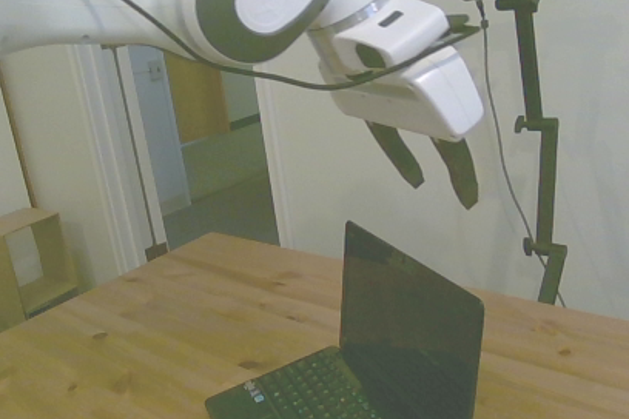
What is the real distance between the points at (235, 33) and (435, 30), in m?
0.157
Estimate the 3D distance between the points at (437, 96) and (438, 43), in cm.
4.4
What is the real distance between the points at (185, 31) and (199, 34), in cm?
2.9
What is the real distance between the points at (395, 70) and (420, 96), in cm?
3.2
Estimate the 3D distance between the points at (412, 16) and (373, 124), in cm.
16.4
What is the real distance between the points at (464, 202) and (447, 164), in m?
0.049
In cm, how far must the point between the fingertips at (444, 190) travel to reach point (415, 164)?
4.6
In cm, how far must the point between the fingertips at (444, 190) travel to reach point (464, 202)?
4.9
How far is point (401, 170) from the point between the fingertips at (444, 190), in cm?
5.2
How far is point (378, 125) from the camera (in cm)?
62.2
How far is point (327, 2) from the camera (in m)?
0.476
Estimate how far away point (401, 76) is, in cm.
48.4
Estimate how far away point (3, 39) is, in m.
0.418
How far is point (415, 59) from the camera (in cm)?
48.1
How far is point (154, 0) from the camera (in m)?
0.526
